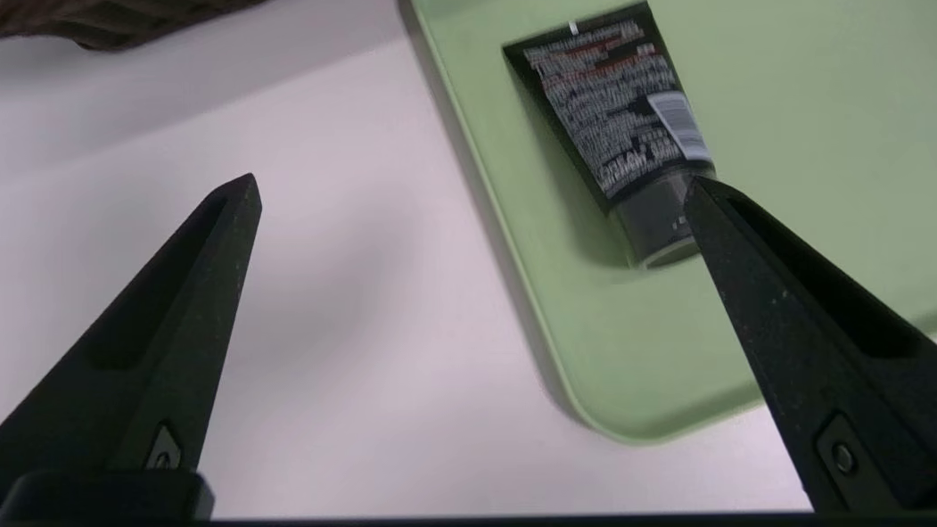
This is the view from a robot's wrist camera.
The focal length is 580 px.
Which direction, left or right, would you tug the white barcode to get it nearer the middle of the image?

left

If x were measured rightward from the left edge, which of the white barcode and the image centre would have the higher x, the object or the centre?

the object

